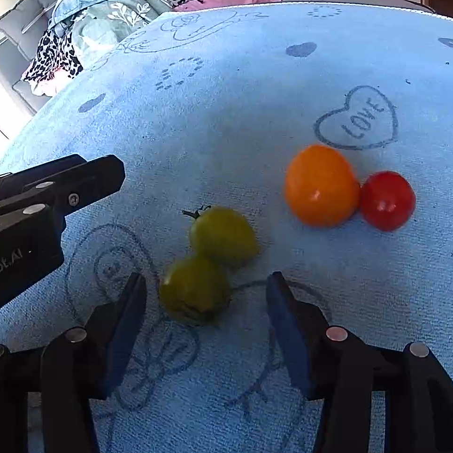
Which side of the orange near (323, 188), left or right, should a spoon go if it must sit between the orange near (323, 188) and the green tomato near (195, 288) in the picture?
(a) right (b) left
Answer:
b
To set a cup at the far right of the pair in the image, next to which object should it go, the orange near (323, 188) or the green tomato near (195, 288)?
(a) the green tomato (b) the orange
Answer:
b
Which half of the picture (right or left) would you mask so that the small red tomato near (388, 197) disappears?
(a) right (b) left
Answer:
a
